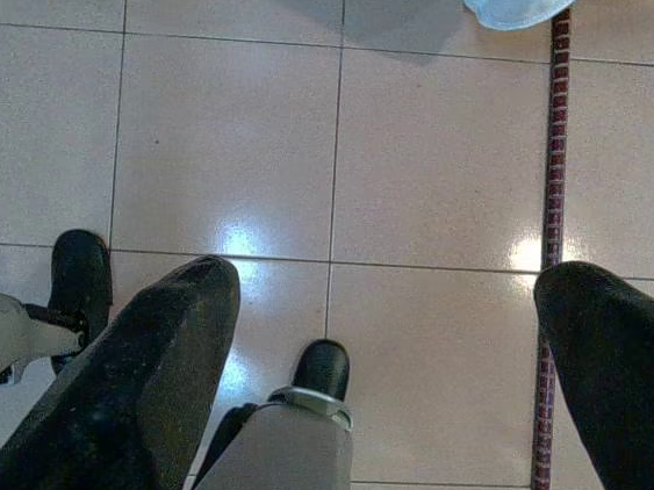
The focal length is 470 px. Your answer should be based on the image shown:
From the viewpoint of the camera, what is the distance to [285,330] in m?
0.644

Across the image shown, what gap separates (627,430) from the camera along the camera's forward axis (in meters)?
0.071

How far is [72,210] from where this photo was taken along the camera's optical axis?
64.0 cm

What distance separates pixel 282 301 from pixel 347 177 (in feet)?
0.631

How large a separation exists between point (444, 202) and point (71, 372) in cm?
61.7

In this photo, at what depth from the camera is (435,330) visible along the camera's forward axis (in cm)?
64.3

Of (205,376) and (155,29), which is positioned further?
(155,29)

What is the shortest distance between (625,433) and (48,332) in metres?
0.572

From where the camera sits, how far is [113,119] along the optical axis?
2.099ft

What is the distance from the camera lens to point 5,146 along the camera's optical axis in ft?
2.104

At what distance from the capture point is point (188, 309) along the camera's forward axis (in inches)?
2.93

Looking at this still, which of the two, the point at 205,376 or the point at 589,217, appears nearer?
the point at 205,376

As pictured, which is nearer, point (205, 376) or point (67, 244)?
point (205, 376)

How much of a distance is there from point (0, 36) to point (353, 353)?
0.636 metres

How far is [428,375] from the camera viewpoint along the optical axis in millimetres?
636

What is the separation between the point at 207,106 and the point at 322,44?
18.0 cm

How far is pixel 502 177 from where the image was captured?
2.111ft

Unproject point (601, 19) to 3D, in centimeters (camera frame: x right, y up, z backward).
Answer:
(38.7, 31.9, -64.3)

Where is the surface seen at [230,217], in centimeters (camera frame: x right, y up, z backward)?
(-13.0, 3.7, -63.8)

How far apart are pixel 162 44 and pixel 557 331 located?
2.220 feet

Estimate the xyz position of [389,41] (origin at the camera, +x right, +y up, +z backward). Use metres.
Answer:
(0.088, 0.284, -0.647)
